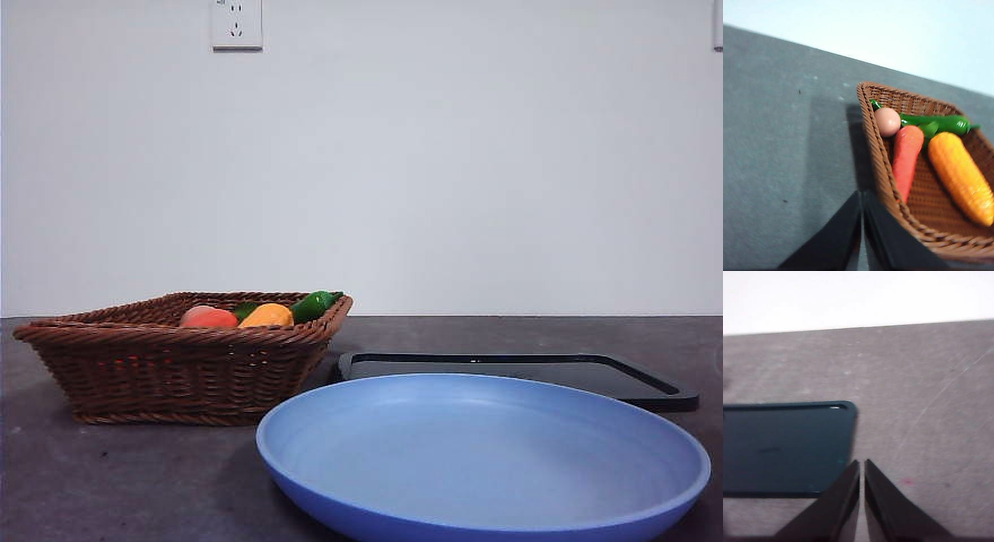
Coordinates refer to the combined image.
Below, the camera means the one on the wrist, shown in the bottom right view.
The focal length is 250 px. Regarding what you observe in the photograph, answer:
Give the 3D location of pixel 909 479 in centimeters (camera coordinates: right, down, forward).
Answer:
(5.1, 7.4, 25.7)

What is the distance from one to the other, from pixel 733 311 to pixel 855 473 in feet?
2.43

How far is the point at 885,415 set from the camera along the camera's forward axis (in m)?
0.35

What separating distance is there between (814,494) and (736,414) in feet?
0.67

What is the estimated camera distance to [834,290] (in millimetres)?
643

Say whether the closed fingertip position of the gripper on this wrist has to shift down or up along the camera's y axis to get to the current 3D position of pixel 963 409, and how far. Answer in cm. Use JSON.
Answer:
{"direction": "up", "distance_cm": 2.5}

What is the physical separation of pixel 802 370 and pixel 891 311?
0.31 meters

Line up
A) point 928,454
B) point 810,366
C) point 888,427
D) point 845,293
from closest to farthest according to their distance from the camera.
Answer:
point 928,454 < point 888,427 < point 810,366 < point 845,293

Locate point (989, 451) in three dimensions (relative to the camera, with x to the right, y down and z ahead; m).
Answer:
(0.143, 0.049, 0.277)

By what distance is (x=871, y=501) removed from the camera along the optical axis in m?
0.09

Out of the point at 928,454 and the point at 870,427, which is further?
the point at 870,427

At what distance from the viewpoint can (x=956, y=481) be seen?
250 millimetres

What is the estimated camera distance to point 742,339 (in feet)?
2.27

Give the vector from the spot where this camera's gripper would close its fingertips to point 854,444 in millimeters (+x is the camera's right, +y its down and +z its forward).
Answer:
(-7, 16, 184)

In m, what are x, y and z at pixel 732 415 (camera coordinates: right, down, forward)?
(-0.186, 0.013, 0.381)

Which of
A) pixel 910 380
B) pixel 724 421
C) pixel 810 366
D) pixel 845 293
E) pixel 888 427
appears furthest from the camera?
pixel 845 293

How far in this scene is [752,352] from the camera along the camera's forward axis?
605 mm

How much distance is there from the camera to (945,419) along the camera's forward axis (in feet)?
1.08

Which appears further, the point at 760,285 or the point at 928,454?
the point at 760,285

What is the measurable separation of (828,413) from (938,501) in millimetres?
190

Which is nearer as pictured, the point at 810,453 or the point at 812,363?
the point at 810,453

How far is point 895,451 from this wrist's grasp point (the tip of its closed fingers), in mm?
174

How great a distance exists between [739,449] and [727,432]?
4.8cm

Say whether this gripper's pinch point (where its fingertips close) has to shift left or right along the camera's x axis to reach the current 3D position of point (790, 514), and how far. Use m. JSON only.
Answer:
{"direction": "left", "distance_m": 0.065}

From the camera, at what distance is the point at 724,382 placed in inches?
19.06

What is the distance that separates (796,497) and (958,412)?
22.8 cm

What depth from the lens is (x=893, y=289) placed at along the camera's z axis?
630 millimetres
